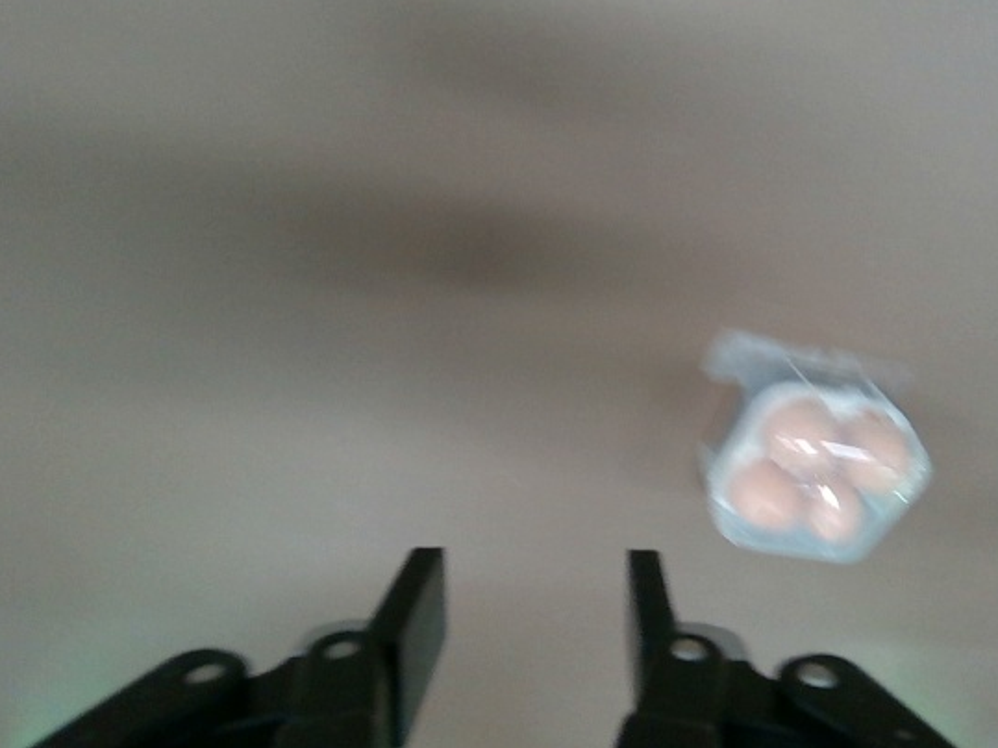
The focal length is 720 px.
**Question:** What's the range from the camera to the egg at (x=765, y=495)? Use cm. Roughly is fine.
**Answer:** Roughly 41 cm.

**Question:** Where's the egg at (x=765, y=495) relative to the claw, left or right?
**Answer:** Right.

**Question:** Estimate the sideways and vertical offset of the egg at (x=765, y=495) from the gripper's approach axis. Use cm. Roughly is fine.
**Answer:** Right: 12 cm; down: 6 cm.

